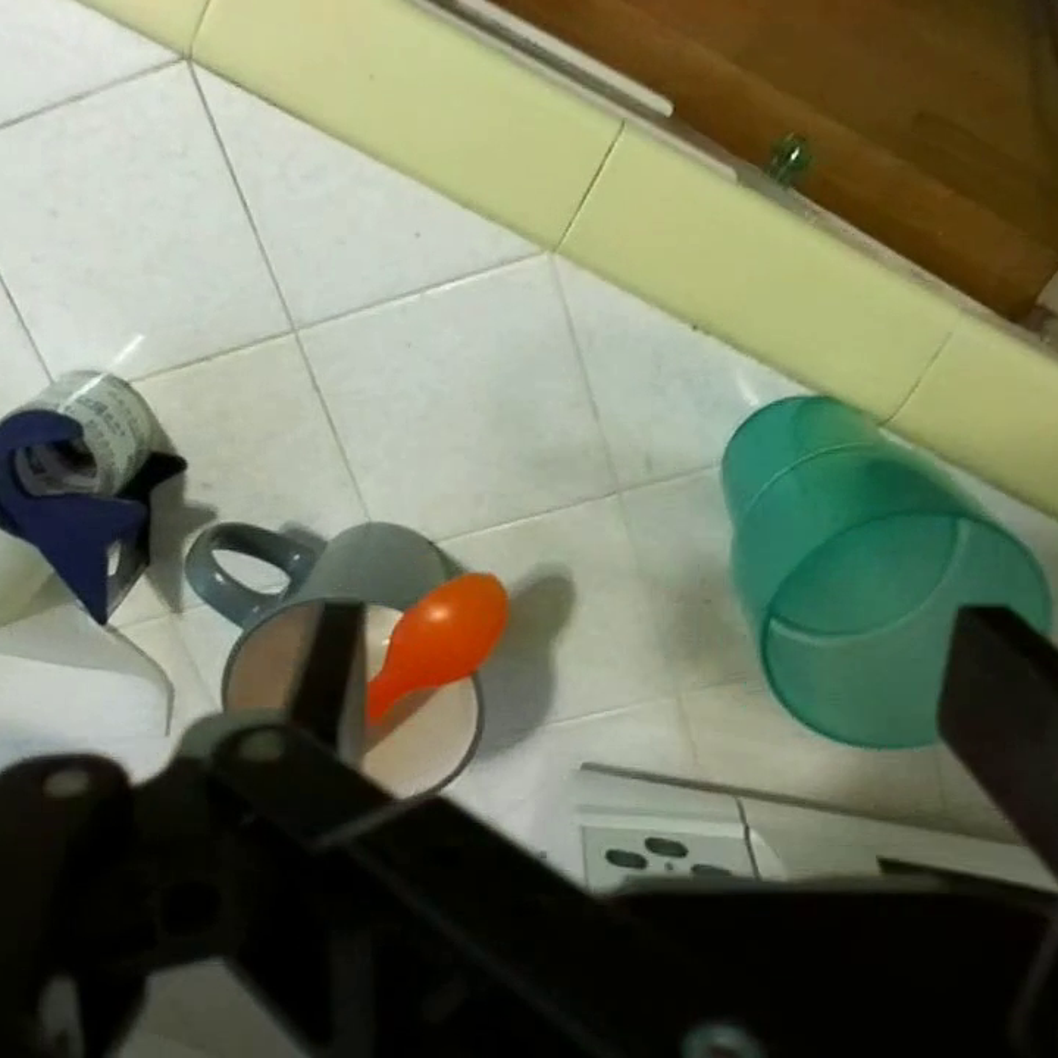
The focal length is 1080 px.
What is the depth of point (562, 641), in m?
0.501
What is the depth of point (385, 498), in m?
0.474
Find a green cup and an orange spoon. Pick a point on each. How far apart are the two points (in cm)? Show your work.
Green cup: pixel (829, 592), depth ~ 41.2 cm
Orange spoon: pixel (444, 637), depth ~ 37.9 cm
Gap in the image plane ~ 14.8 cm
Depth gap = 41.2 - 37.9 = 3.3 cm
Distance = sqrt(gap in the image plane**2 + depth gap**2) = sqrt(14.8**2 + 3.3**2) = 15.2 cm
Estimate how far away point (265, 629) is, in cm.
39.4
